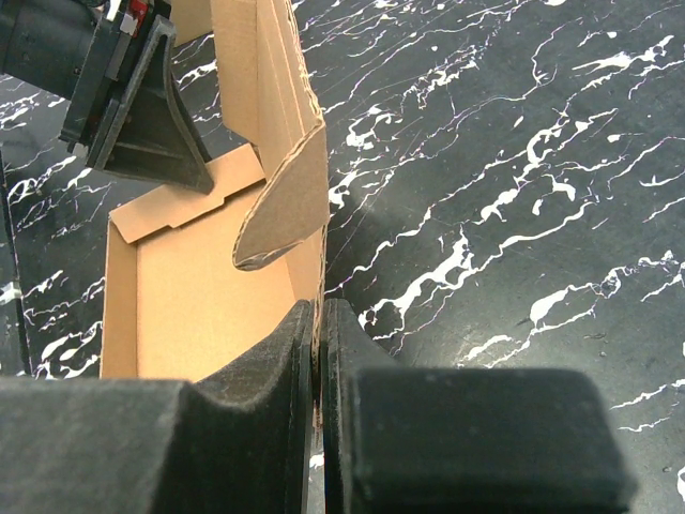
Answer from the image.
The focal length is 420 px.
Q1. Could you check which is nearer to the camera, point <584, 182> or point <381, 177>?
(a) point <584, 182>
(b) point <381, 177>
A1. a

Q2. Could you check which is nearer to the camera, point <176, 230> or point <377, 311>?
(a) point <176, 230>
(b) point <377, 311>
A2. b

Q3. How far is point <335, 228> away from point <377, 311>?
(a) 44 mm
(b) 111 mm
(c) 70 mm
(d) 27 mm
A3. c

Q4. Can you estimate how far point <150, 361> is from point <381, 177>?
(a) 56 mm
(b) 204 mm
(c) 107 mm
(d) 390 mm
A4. b

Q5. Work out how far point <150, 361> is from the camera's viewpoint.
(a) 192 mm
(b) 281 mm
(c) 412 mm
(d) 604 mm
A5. b

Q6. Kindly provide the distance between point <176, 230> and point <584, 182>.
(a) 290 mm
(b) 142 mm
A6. a

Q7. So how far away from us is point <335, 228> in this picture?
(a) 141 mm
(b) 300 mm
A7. b

